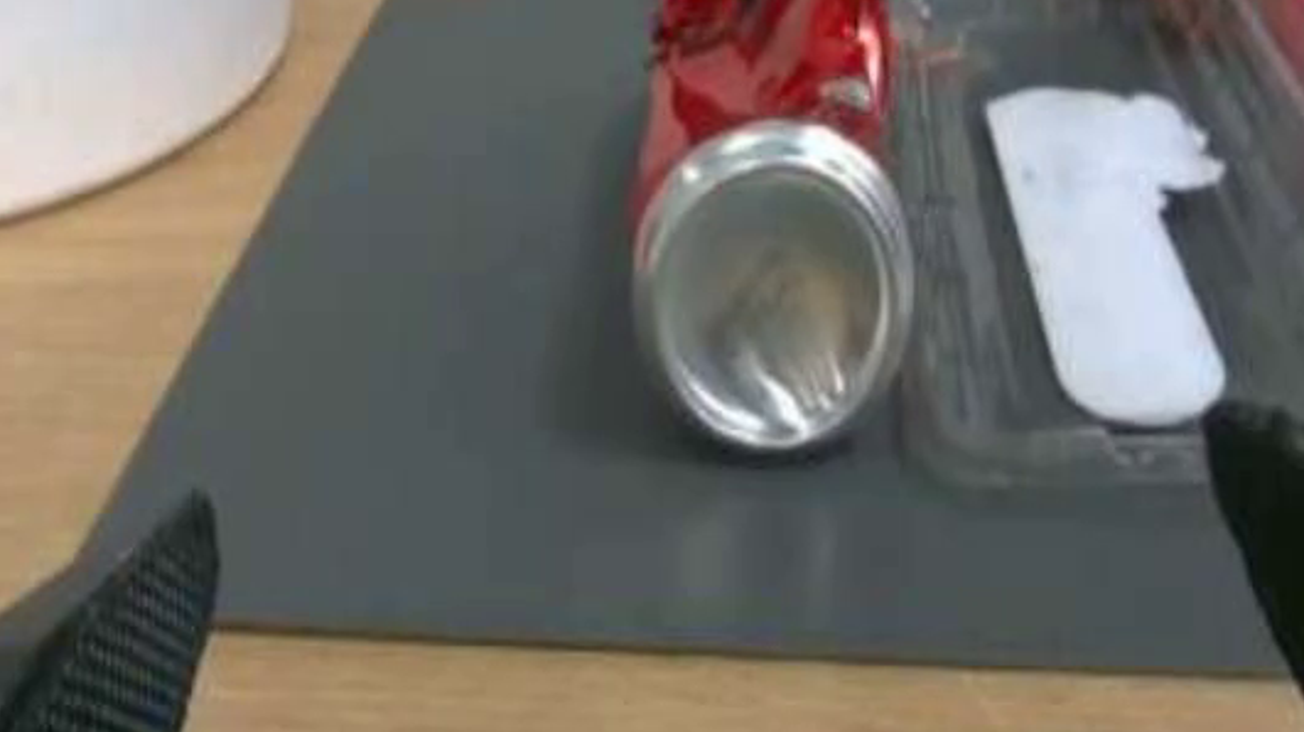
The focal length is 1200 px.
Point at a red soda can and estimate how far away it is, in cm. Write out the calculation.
Pixel: (774, 175)
Edge pixels: (639, 170), (885, 170)
Size in pixels = 885 - 639 = 246 px
Physical size ≈ 4.9 cm
Depth = focal length · physical size / size in pixels = 1200 · 4.9 / 246 = 23.9 cm
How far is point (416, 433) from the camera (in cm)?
26.3
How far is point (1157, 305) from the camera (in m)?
0.272
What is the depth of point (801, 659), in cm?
21.3
